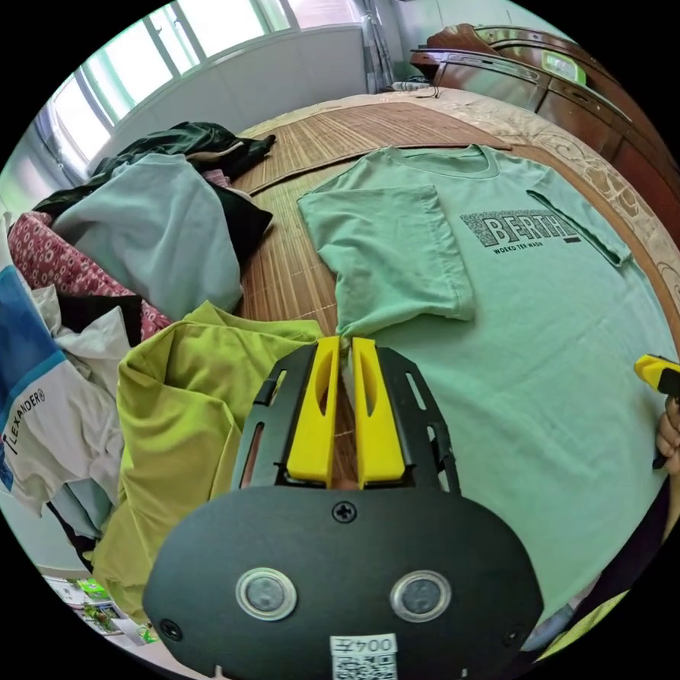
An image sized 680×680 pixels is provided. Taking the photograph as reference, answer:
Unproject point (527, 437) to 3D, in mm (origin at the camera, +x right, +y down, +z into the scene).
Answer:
(183, 95, 146)

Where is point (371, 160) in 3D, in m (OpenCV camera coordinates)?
(0.062, -0.371, 0.346)

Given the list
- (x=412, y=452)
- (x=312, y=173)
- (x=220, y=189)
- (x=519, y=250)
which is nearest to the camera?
(x=412, y=452)

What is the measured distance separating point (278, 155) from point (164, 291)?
0.564 metres

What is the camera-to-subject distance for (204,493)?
0.144 metres

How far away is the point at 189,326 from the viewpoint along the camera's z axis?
20.4 cm

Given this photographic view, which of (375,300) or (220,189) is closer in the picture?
(375,300)

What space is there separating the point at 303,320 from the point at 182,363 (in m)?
0.140

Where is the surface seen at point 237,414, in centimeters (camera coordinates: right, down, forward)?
(-9.6, 6.9, 17.9)

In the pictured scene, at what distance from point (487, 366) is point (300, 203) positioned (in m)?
0.366

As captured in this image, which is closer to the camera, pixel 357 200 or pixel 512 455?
pixel 512 455

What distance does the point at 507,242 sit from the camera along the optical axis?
0.755 feet

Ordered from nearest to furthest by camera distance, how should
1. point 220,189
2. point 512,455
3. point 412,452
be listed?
1. point 412,452
2. point 512,455
3. point 220,189

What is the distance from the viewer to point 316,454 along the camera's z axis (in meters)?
0.065

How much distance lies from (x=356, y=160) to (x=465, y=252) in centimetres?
34.6

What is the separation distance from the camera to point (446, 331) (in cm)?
20.7

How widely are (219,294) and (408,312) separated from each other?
0.771 feet

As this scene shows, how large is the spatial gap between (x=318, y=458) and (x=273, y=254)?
0.314 m

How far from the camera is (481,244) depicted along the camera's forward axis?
23.7 cm

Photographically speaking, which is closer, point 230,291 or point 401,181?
point 230,291

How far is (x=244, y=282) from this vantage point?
304 millimetres

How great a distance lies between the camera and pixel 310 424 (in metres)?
0.075

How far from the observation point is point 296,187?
374 millimetres
